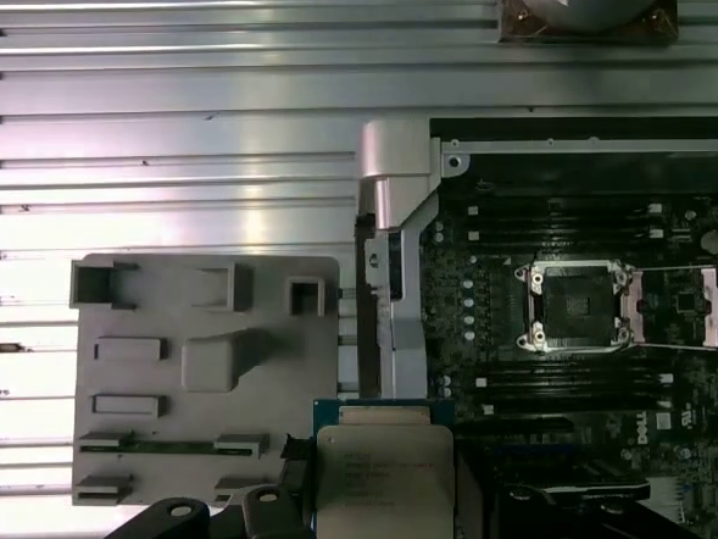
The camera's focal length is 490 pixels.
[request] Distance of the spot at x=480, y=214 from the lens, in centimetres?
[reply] 39.9 cm
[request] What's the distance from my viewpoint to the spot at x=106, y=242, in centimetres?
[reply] 41.2 cm
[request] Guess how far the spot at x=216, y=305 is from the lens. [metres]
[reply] 0.377 m
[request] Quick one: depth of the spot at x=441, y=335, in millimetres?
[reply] 394 mm
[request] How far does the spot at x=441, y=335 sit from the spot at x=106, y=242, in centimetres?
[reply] 29.6 cm
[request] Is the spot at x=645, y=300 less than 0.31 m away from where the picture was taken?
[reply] no
